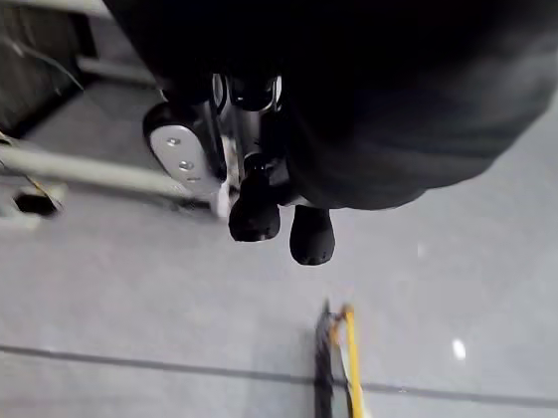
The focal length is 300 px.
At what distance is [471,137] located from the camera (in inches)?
2.09

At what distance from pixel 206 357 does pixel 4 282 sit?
422 millimetres

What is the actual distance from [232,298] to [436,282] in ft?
1.704

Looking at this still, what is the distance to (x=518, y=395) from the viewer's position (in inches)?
22.19

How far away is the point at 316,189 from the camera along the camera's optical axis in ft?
0.260

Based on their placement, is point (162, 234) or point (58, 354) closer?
point (58, 354)

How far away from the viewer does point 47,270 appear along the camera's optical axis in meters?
0.646

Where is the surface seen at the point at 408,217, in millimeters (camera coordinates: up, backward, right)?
(-28, -938, 415)

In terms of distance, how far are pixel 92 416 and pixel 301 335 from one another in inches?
14.11

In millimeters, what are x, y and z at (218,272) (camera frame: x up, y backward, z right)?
(-144, -695, -137)

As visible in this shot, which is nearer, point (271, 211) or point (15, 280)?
point (271, 211)

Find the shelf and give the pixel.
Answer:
(342, 370)

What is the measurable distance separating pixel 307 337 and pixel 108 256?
46.8cm

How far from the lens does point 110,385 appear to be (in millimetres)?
504

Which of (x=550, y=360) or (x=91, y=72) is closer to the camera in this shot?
(x=550, y=360)

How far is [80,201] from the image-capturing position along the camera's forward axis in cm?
80.3

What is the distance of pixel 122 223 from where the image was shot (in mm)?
767

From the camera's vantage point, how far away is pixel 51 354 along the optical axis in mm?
529
